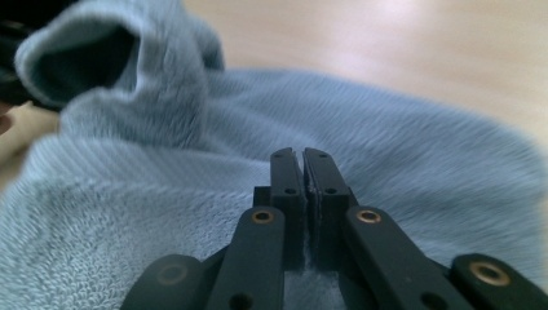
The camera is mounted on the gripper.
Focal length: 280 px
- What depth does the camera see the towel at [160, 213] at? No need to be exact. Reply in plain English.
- I'd say 13 centimeters.
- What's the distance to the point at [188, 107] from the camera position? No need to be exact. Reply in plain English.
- 15 centimeters from the camera.
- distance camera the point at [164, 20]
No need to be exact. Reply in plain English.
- Estimated at 13 centimeters.
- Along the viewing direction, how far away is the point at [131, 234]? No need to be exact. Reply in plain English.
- Maybe 12 centimeters.
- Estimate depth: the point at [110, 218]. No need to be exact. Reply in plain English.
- That's 12 centimeters.
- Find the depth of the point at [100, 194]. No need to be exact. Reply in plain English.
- That's 12 centimeters.
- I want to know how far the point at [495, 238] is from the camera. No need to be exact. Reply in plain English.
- It's roughly 12 centimeters from the lens.
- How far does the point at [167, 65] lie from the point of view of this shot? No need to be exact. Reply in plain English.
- Close to 13 centimeters.
